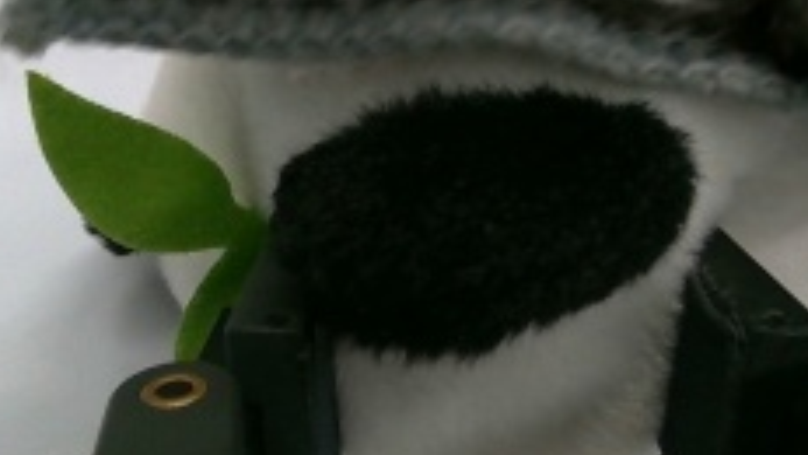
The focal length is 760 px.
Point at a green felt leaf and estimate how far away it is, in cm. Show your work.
Position in the image: (148, 187)
Opposite edges: (38, 135), (232, 232)
Span in the image = sqrt((232 - 38)^2 + (232 - 135)^2) = 217 px
True span ≈ 2.7 cm
Distance = focal length * true span / span in the image = 760 * 2.7 / 217 = 9.5 cm
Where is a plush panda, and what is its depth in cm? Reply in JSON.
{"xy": [564, 36], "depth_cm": 7.4}
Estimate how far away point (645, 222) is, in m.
0.079
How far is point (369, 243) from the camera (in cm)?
7.9
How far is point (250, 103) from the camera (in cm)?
8.8
